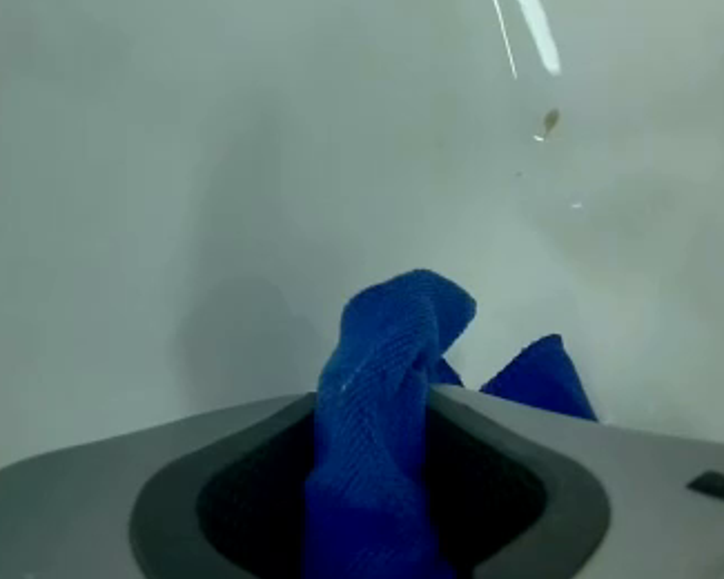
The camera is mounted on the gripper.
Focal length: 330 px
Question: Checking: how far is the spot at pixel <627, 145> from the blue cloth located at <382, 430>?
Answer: 40.3cm.

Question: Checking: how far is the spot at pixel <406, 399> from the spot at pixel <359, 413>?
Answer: 1.3cm.

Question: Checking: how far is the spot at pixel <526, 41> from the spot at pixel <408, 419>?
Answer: 39.8cm.

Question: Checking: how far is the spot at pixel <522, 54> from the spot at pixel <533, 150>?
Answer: 11.2cm.

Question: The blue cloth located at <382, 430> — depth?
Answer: 8.4cm.

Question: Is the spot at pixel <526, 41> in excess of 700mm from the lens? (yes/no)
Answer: No.

